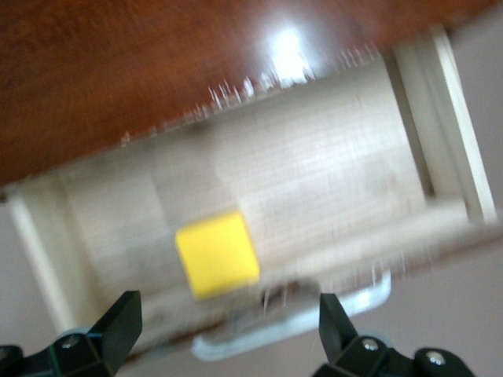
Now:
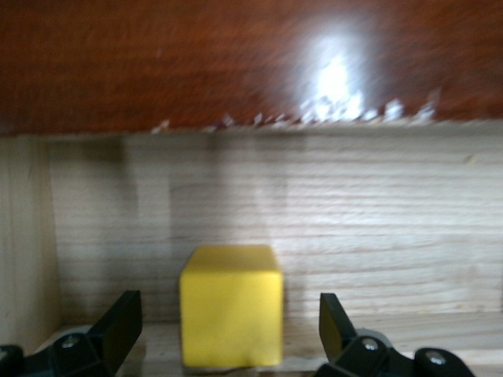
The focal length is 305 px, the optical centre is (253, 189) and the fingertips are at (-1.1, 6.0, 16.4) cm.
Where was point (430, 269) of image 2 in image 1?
[362, 192]
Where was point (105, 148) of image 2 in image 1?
[103, 173]
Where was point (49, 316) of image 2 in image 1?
[97, 304]
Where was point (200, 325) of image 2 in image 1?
[200, 269]
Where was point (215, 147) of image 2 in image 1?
[176, 146]
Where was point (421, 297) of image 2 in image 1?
[363, 215]
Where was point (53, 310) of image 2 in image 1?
[99, 299]
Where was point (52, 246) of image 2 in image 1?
[87, 253]
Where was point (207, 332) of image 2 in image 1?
[205, 272]
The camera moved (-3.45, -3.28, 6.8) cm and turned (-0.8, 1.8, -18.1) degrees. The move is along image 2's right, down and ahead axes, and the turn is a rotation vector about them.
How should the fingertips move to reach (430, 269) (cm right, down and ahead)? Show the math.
Same point in image 1: (362, 192)
Lens distortion: small
With the camera's turn undone = (362, 192) rotated by (0.8, -1.8, 18.1) degrees = (346, 220)
Parallax in x = 346 - 430 = -84 px
Pixels from centre = 346 - 253 = 93 px
Depth = (focal length · move right - pixels from centre · move ahead) / parallax = (305 · (-3.45) - 93 · 6.8) / (-84) = (-1052.25 - 632.4) / (-84) = -1684.65 / (-84) = 20.1 cm
Right of the camera = (x - centre x) · depth / focal length = (430 - 253) · 20.1 / 305 = 11.7 cm
Down from the camera = (y - centre y) · depth / focal length = (269 - 189) · 20.1 / 305 = 5.3 cm
Offset = (right, down, depth) - fingertips = (11.7, 5.3, 20.1) - (-1.1, 6.0, 16.4) = (12.8, -0.7, 3.7) cm
Between the fingers? no
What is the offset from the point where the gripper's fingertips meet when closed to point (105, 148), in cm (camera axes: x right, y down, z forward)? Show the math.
Same point in image 1: (103, 173)
Lens distortion: small
With the camera's turn undone = (103, 173) rotated by (0.8, -1.8, 18.1) degrees = (104, 120)
Parallax in y = 120 - 148 = -28 px
Pixels from centre = 120 - 189 = -69 px
Depth = (focal length · move down - pixels from centre · move ahead) / parallax = (305 · (-3.28) - (-69) · 6.8) / (-28) = (-1000.4 - (-469.2)) / (-28) = -531.2 / (-28) = 19.0 cm
Right of the camera = (x - centre x) · depth / focal length = (105 - 253) · 19.0 / 305 = -9.2 cm
Down from the camera = (y - centre y) · depth / focal length = (148 - 189) · 19.0 / 305 = -2.6 cm
Offset = (right, down, depth) - fingertips = (-9.2, -2.6, 19.0) - (-1.1, 6.0, 16.4) = (-8.1, -8.6, 2.6) cm
Between the fingers? no
